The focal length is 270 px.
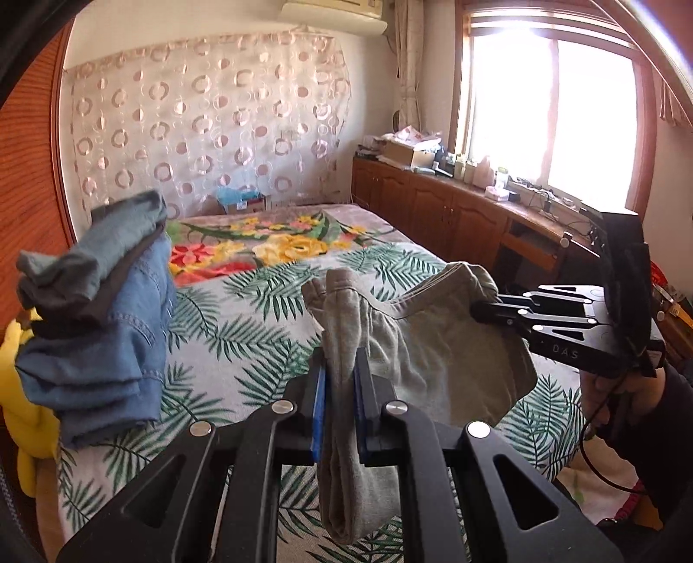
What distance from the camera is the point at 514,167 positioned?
1.43 meters

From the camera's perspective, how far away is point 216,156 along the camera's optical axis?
5.641ft

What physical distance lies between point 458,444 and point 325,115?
2359 millimetres

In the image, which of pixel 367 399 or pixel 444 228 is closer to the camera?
pixel 367 399

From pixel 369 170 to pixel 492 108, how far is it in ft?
3.83

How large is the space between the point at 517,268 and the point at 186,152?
7.859ft

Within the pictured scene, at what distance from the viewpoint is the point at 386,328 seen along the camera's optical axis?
16.5 cm

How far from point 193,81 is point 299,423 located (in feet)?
7.34

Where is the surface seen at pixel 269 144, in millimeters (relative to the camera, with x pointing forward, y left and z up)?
(1852, 552, 1159)

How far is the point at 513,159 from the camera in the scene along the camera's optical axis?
4.641 feet

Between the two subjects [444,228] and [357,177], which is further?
[357,177]

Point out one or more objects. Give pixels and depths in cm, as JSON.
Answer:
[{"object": "bed", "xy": [260, 328], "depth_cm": 33.1}, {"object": "wooden cabinet", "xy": [454, 211], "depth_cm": 149.3}]

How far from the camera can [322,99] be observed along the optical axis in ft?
5.87

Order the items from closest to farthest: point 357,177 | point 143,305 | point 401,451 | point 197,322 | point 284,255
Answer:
point 401,451
point 143,305
point 197,322
point 284,255
point 357,177

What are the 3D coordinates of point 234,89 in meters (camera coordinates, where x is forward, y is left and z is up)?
(1.469, 0.786, 1.506)

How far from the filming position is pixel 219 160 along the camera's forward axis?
1742 millimetres

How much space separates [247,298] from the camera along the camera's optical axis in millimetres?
383

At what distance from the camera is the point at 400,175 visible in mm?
1801
